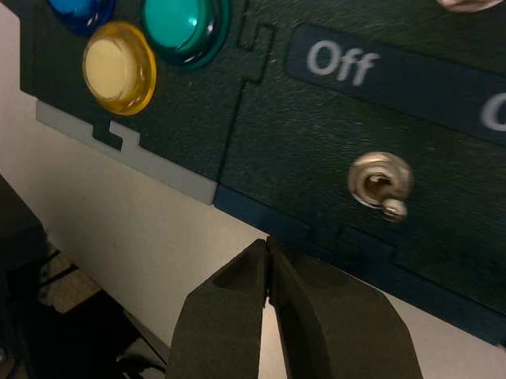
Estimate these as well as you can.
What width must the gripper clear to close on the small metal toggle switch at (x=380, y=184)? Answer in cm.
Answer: It's about 1.7 centimetres across.
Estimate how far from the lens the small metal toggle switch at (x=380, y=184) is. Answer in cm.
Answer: Maybe 9.6 centimetres.
